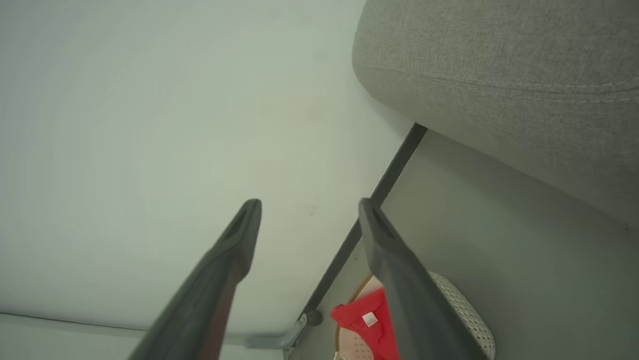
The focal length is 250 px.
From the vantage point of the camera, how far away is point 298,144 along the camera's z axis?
649 millimetres

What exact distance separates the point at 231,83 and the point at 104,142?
0.317 m

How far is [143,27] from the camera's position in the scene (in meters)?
0.474

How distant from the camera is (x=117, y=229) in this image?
0.653 meters

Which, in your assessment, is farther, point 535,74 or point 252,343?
point 252,343

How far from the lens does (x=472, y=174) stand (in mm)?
538

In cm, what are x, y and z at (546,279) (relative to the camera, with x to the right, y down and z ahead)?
(36.7, 15.9, 36.9)

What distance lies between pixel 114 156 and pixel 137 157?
1.96 inches

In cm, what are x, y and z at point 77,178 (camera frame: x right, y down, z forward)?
(-57.7, -0.4, 56.9)

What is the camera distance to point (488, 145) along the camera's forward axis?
274mm

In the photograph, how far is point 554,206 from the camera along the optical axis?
1.279 feet

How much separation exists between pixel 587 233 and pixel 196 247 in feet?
2.869

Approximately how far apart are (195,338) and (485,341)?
49.5cm

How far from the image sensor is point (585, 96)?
142mm

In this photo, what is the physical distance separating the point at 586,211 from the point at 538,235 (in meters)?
0.074

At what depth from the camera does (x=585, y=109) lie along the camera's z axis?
0.475 feet

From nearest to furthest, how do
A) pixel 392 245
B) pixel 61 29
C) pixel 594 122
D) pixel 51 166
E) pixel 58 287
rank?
pixel 392 245, pixel 594 122, pixel 61 29, pixel 51 166, pixel 58 287

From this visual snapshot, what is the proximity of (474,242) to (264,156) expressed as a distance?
52.1 centimetres

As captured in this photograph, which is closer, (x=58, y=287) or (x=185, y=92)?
(x=185, y=92)

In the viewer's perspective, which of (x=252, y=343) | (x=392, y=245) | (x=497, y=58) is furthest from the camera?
(x=252, y=343)

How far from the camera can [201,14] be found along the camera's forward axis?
1.590 ft

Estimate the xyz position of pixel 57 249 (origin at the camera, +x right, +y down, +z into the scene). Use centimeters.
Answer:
(-72.5, 18.8, 63.6)
